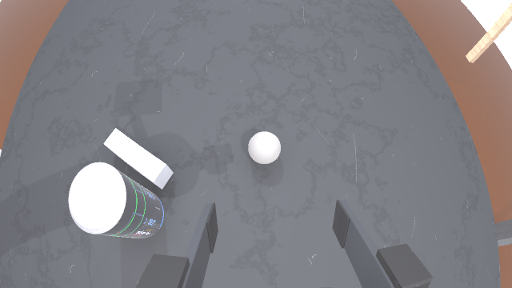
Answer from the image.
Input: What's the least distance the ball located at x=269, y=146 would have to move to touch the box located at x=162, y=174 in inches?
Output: 4.1 inches
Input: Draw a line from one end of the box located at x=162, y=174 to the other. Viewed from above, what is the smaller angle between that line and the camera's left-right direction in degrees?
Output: 30°
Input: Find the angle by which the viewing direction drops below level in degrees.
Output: 66°
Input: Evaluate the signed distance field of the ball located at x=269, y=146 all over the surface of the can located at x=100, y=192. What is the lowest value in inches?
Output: 5.2 inches
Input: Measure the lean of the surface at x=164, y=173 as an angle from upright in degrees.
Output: 1°
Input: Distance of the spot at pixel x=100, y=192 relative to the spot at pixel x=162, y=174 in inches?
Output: 4.2 inches
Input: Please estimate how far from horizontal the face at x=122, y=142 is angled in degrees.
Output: 0°
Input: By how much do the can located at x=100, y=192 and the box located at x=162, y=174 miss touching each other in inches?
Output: 0.4 inches
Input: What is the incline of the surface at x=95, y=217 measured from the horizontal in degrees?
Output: 0°
